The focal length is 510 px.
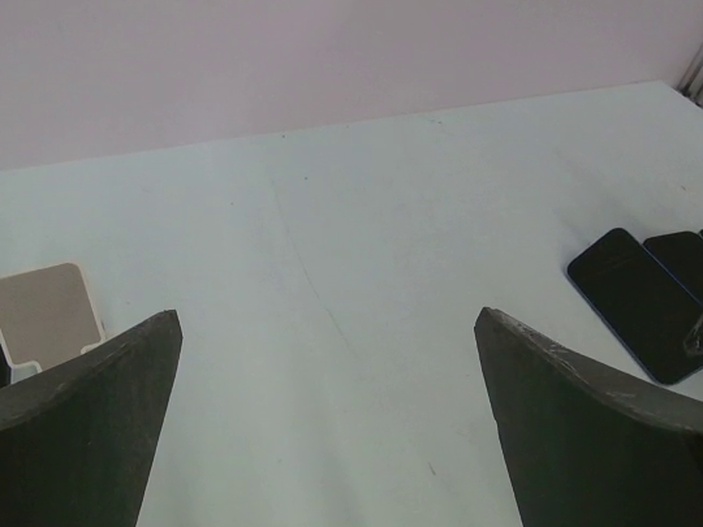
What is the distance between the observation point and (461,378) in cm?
45.2

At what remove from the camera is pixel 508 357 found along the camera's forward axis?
0.415 feet

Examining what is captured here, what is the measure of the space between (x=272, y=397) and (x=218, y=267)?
155mm

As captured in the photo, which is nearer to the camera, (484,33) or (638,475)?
(638,475)

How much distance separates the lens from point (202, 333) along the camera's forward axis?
461 millimetres

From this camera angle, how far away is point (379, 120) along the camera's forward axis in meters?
0.702

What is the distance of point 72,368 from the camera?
3.91 inches

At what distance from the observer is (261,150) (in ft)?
2.099

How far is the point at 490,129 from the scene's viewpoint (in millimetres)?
704

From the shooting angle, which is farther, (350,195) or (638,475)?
(350,195)

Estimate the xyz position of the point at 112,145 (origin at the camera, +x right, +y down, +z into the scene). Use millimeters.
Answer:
(-289, -143, 600)

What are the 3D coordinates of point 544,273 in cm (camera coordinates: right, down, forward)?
(20.2, 1.1, 53.8)

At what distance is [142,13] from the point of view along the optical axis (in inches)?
19.92

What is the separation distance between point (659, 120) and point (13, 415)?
2.862 feet

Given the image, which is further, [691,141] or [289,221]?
[691,141]

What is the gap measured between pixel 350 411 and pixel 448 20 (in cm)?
48.4

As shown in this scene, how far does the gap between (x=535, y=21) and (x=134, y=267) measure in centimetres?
58.6

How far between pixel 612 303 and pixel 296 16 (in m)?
0.455

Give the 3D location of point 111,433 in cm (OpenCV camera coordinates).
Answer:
(-5.0, 3.5, 10.3)

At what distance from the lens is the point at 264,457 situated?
1.290ft

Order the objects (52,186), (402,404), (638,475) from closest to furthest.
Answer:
(638,475), (402,404), (52,186)

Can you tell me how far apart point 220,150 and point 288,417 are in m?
0.364

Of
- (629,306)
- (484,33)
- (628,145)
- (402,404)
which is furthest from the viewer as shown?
(628,145)
